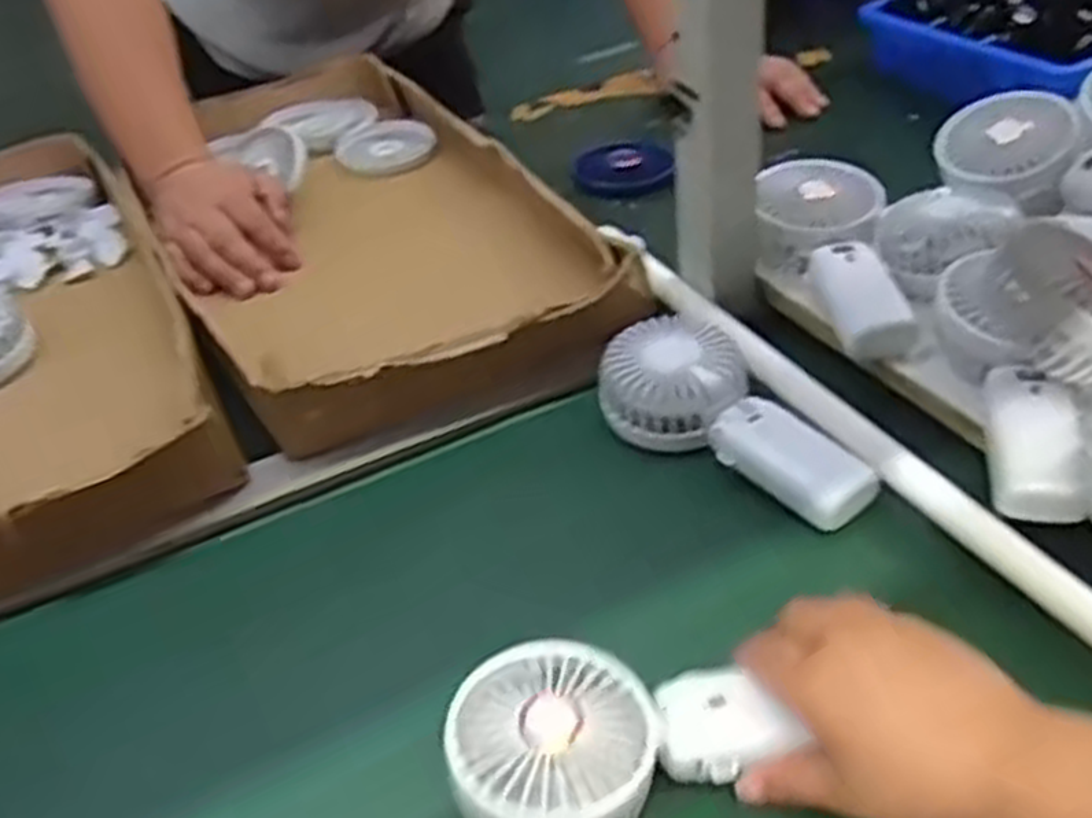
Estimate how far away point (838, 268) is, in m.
0.698
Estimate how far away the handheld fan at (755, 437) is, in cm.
64.3
